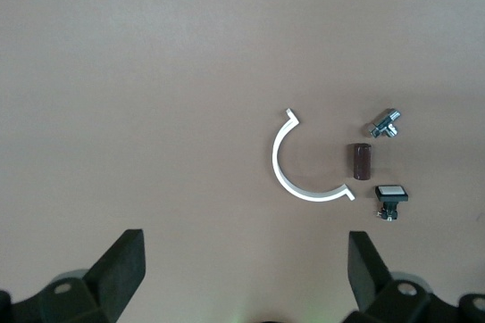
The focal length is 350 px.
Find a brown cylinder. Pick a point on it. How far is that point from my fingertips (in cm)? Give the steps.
Where the fingertips would meet: at (246, 250), depth ≈ 16.4 cm
Brown cylinder: at (361, 162), depth ≈ 60.6 cm
Ahead = object depth - fingertip depth = 60.6 - 16.4 = 44.2 cm
Right of the fingertips ≈ 17.3 cm
Down from the fingertips ≈ 1.3 cm
Distance = √(ahead² + right² + down²) = √(44.2² + 17.3² + 1.3²) = 47.5 cm
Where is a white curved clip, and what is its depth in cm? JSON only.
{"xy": [341, 191], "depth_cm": 61.9}
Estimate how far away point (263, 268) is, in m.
0.68
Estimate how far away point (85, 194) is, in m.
0.66
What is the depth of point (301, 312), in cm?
69.4
